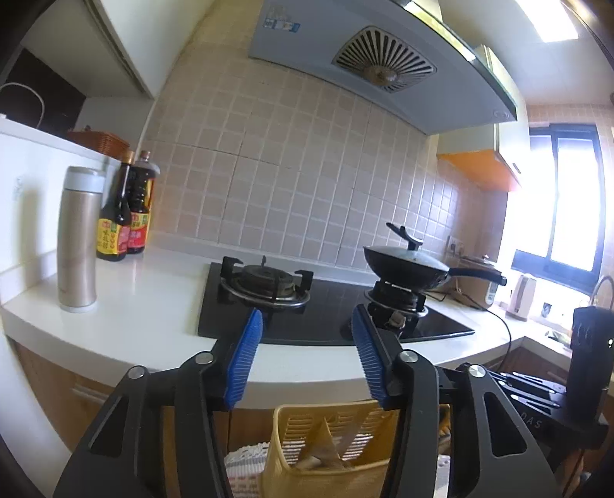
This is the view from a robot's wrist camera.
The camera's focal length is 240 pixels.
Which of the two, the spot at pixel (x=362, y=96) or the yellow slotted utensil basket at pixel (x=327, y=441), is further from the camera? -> spot at pixel (x=362, y=96)
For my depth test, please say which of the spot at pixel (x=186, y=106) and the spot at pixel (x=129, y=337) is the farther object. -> spot at pixel (x=186, y=106)
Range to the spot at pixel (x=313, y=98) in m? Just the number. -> 0.769
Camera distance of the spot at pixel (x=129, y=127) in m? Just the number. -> 0.549
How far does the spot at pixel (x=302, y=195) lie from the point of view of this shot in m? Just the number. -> 0.831
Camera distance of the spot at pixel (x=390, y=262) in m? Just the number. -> 0.618
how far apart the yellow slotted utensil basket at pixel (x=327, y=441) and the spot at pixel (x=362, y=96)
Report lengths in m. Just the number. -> 1.068
